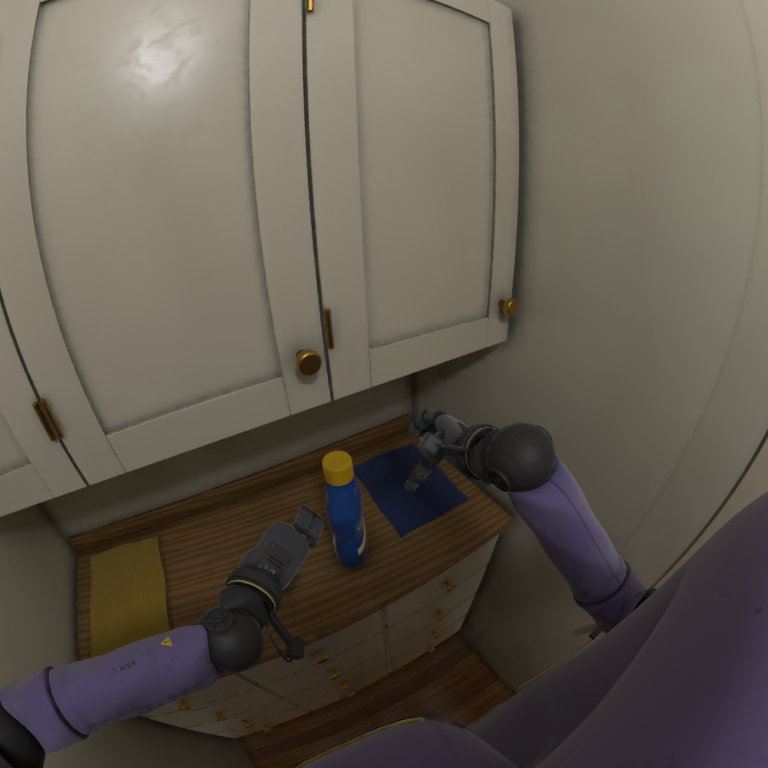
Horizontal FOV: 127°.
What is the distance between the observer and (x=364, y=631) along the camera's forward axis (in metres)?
0.656

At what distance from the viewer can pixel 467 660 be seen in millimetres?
1127

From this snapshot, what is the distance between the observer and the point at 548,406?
58.8cm

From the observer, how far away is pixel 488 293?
54.1 cm

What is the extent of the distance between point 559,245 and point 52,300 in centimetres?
66.0

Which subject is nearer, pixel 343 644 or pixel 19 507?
pixel 19 507

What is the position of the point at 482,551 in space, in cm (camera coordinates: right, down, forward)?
(24.8, 42.2, 78.2)

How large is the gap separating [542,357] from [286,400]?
434 millimetres

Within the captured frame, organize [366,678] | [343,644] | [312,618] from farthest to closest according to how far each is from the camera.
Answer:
[366,678] > [343,644] > [312,618]

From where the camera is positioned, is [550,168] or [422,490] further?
[422,490]

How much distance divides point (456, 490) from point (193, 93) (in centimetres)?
89.2

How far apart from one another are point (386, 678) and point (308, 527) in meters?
1.239

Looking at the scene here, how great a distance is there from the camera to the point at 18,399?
224 millimetres

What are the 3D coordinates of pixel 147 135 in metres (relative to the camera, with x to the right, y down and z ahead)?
(-0.222, -0.233, 0.213)

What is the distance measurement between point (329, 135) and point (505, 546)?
943mm

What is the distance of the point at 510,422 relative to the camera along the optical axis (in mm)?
689

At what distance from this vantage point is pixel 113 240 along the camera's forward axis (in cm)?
24.1

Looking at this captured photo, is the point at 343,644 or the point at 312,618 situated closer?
the point at 312,618

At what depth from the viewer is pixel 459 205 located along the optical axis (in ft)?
1.434

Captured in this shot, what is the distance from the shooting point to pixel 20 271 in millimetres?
187

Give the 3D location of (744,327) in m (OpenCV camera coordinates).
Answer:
(0.435, -0.068, 0.252)

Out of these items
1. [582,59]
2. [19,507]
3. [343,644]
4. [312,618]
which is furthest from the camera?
[343,644]

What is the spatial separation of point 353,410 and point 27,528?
89.2cm
